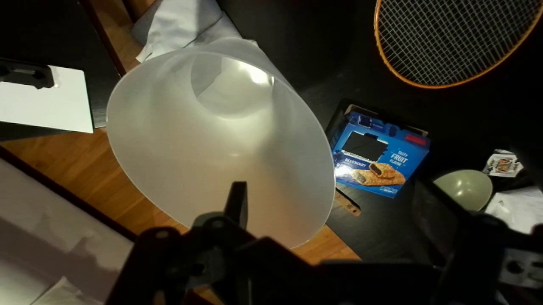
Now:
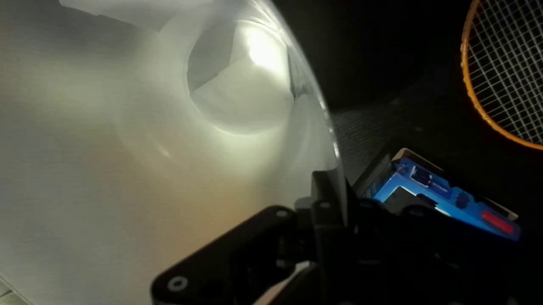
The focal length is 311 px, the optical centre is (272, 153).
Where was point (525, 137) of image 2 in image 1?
[423, 83]
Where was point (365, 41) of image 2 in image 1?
[313, 38]
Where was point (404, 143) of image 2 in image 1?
[350, 101]
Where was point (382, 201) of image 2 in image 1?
[343, 143]
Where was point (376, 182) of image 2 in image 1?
[337, 131]
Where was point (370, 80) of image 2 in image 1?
[321, 64]
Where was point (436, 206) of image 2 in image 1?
[377, 139]
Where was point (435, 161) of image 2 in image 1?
[372, 109]
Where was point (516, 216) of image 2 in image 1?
[427, 132]
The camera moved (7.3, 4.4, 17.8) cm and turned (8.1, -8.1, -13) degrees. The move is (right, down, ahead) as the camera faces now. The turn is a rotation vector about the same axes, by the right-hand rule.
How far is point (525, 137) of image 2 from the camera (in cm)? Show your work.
In image 1: (423, 83)
Lens distortion: small
Corrected for the turn = (423, 83) rotated by (-8.1, 8.1, 13) degrees = (487, 167)
Shift in x = 487 - 525 = -38 px
Pixels from centre = 487 - 272 = 215 px
Depth = (focal length * move right - pixels from centre * move ahead) / shift = (311 * 7.3 - 215 * 17.8) / (-38) = (2270.3 - 3827) / (-38) = -1556.7 / (-38) = 41.0 cm
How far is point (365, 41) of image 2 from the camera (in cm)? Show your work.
In image 1: (313, 38)
Lens distortion: small
Corrected for the turn = (313, 38) rotated by (-8.1, 8.1, 13) degrees = (376, 99)
Shift in y = 99 - 41 = 58 px
Pixels from centre = 99 - 153 = -54 px
Depth = (focal length * move down - pixels from centre * move ahead) / shift = (311 * 4.4 - (-54) * 17.8) / 58 = (1368.4 - (-961.2)) / 58 = 2329.6 / 58 = 40.2 cm
